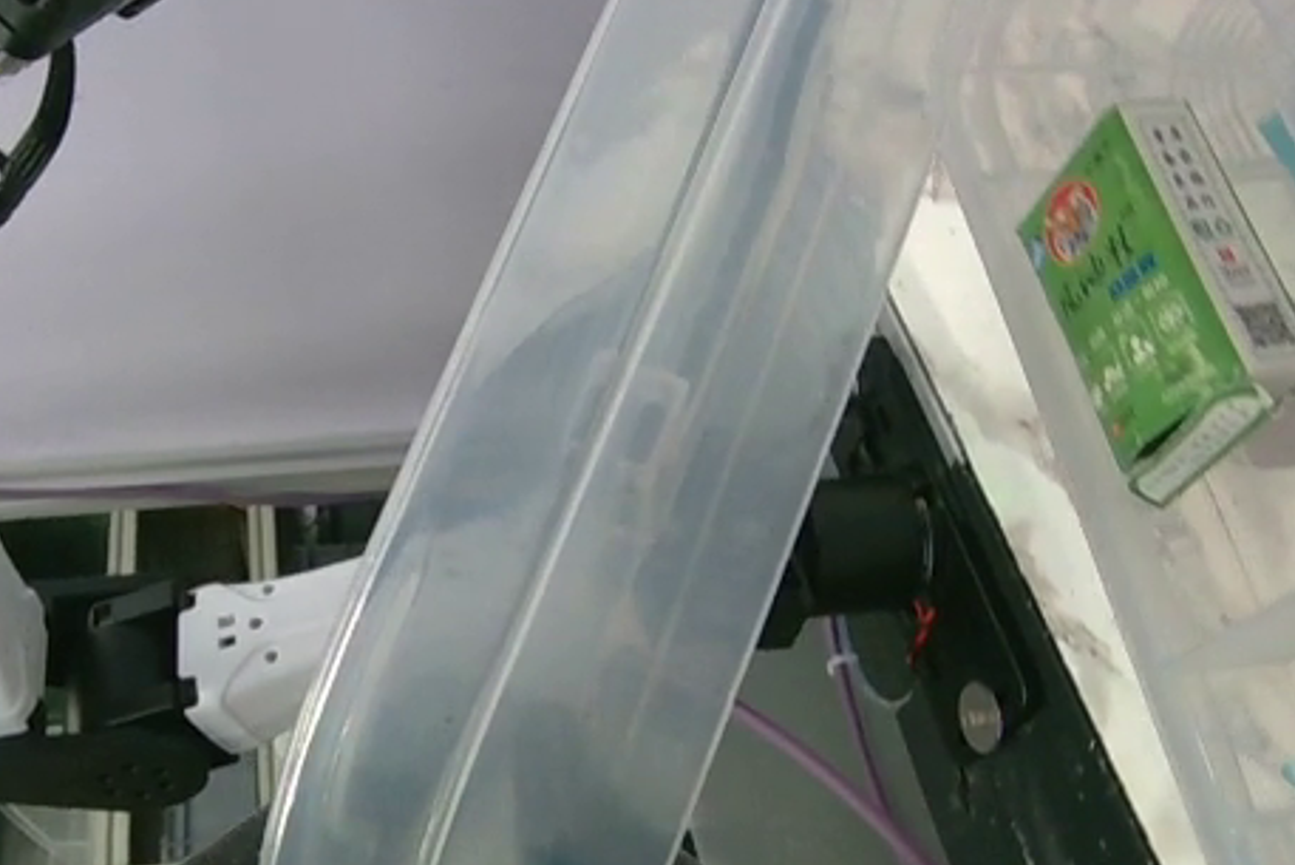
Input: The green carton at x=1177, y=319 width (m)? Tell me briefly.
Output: To fit around the green carton at x=1177, y=319, the fingers should spread 0.034 m.
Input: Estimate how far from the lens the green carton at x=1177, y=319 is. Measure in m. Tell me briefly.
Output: The camera is separated from the green carton at x=1177, y=319 by 0.183 m.
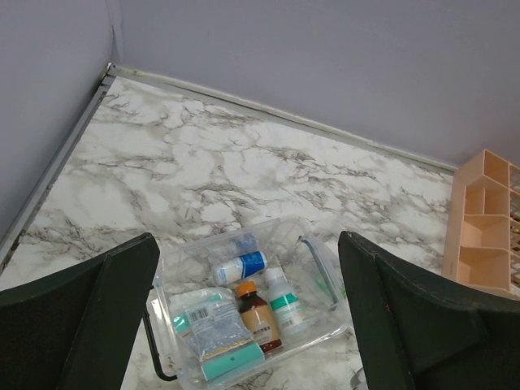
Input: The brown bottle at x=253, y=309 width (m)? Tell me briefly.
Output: To fit around the brown bottle at x=253, y=309, the fingers should spread 0.040 m.
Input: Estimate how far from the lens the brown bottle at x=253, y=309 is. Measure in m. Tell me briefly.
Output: The camera is separated from the brown bottle at x=253, y=309 by 0.447 m.
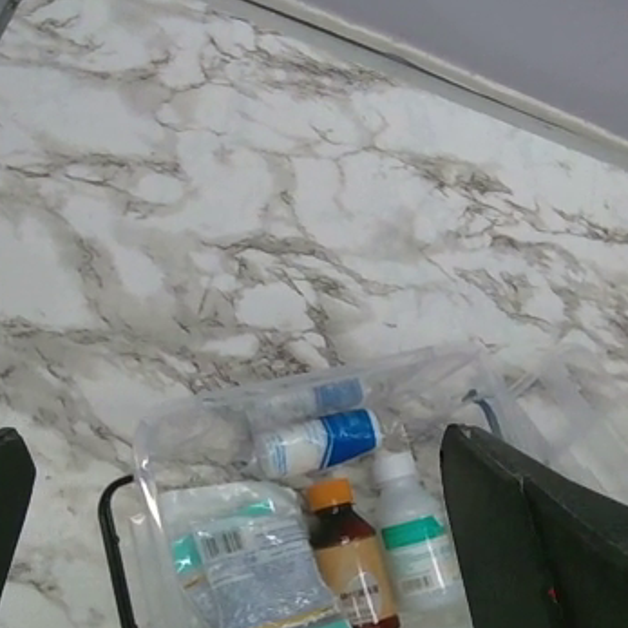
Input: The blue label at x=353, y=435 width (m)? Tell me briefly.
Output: To fit around the blue label at x=353, y=435, the fingers should spread 0.034 m.
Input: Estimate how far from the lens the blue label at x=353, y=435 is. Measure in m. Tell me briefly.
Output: The camera is separated from the blue label at x=353, y=435 by 0.472 m.
